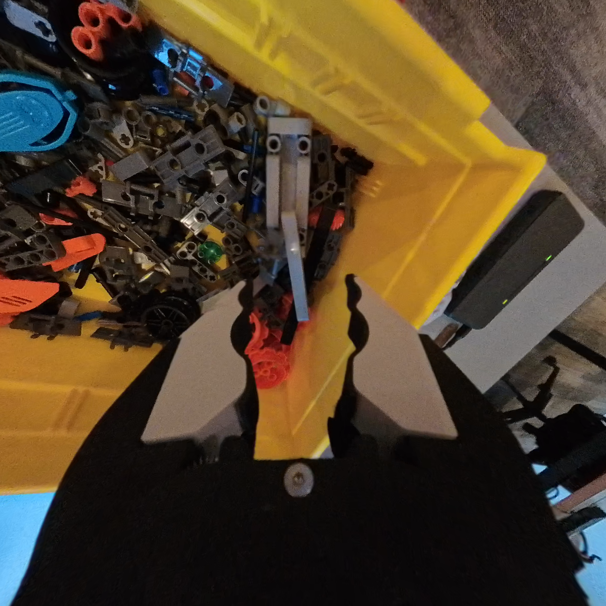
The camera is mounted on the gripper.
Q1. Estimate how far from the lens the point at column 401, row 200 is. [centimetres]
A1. I'd say 14.0 centimetres.

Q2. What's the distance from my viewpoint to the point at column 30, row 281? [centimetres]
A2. Maybe 14.6 centimetres.

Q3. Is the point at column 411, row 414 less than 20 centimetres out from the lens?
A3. Yes

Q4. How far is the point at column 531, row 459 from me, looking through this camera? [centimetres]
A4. I'd say 163.9 centimetres.

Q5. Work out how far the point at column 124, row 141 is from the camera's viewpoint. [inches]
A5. Somewhere near 5.2 inches.

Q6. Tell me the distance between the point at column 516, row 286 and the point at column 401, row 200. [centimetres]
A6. Roughly 19.0 centimetres.

